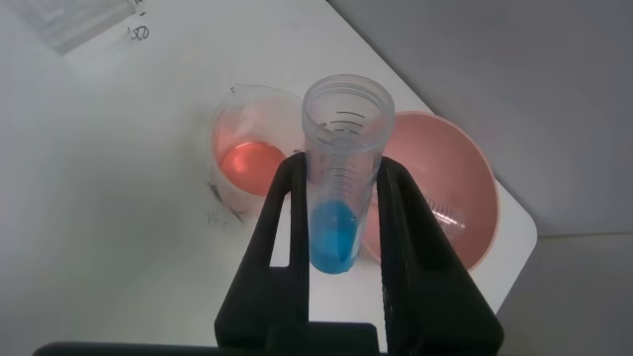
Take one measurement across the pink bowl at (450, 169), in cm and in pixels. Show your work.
True size: about 13.7 cm
Opposite edges: (403, 111), (494, 237)
Size in the image = sqrt((494 - 403)^2 + (237 - 111)^2) = 155 px
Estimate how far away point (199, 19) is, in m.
0.330
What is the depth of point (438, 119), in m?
0.293
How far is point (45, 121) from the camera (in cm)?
27.1
